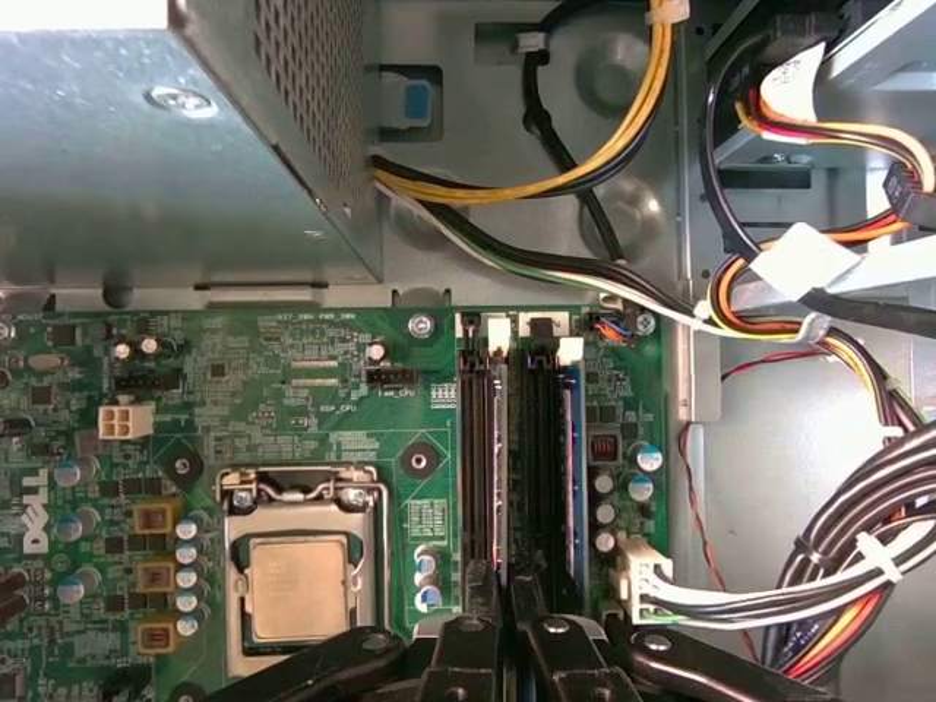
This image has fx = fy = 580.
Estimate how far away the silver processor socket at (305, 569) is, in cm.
17.9
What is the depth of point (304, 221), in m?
0.109
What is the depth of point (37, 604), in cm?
18.1
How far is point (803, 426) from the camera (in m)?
0.208
